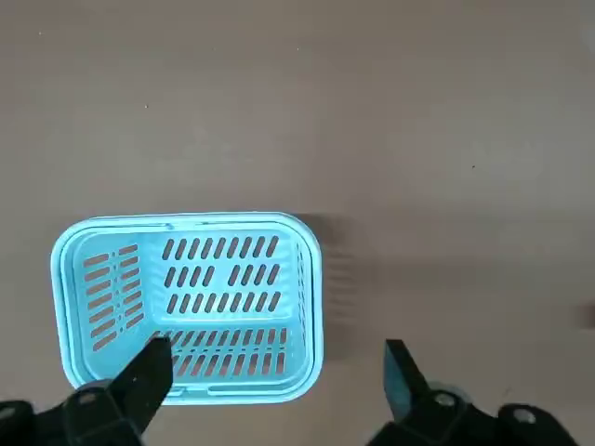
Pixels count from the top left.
590 millimeters of clearance, enough for the light blue basket? Yes or no? -> Yes
